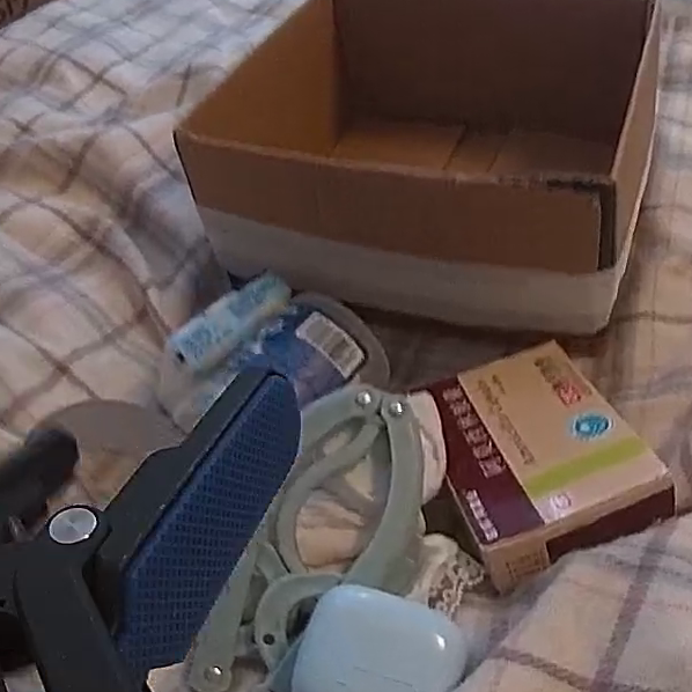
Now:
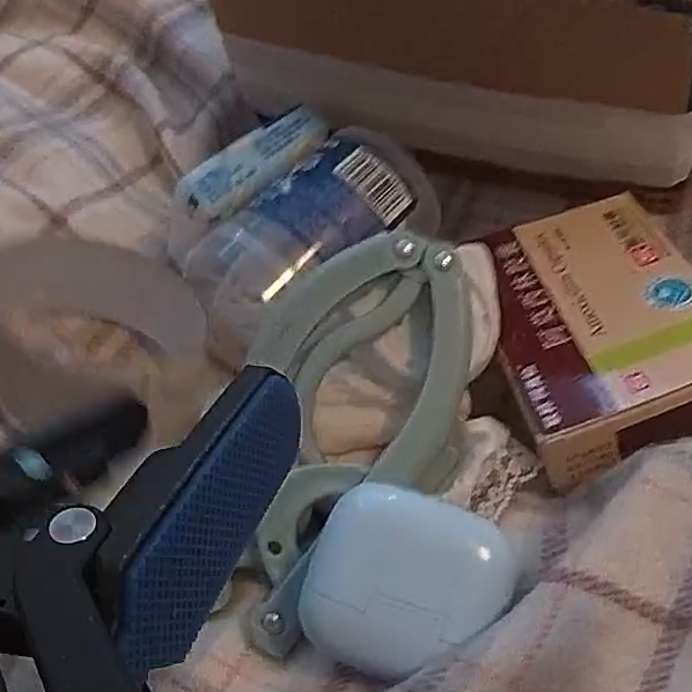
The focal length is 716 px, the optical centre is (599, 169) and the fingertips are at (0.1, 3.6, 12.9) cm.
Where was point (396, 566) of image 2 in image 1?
[369, 648]
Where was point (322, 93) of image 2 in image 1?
[285, 259]
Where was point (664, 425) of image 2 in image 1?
[585, 535]
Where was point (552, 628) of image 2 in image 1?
out of view
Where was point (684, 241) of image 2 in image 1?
[606, 379]
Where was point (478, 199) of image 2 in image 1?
[427, 350]
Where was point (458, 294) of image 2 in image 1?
[410, 435]
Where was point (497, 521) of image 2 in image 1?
[451, 615]
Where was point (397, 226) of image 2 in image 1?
[353, 380]
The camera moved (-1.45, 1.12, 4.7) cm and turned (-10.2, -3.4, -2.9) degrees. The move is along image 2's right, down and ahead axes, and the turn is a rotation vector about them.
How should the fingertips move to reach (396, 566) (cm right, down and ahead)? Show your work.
Same point in image 1: (369, 648)
Lens distortion: too large to triangulate
Depth by eye ≈ 14.3 cm
Right of the camera ≈ -4.7 cm
Down from the camera ≈ 9.2 cm
Offset = (right, down, depth) − fingertips = (-4.7, 9.2, 14.3) − (0.1, 3.6, 12.9) = (-4.8, 5.6, 1.4) cm
Is that point where the fingertips would close? no
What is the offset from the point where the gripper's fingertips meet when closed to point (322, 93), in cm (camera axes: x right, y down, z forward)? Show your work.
Same point in image 1: (285, 259)
Lens distortion: too large to triangulate
Depth by eye ≈ 29.2 cm
Right of the camera ≈ -12.0 cm
Down from the camera ≈ -3.3 cm
Offset = (right, down, depth) − fingertips = (-12.0, -3.3, 29.2) − (0.1, 3.6, 12.9) = (-12.1, -6.9, 16.3) cm
Is that point where the fingertips would close? no
